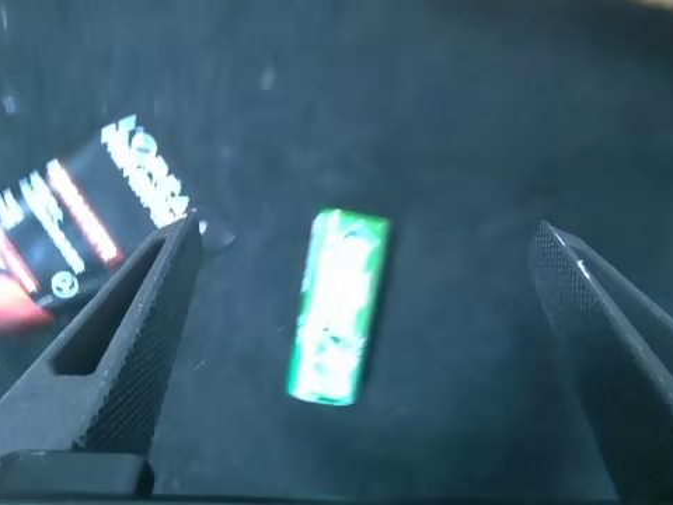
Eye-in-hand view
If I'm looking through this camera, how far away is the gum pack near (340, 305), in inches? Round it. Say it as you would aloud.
eight inches
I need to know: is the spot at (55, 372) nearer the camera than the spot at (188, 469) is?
yes
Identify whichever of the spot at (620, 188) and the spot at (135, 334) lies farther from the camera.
the spot at (620, 188)
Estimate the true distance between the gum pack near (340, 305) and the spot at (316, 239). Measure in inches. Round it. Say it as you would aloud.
one inch
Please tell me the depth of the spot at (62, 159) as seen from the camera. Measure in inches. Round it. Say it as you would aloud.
seven inches
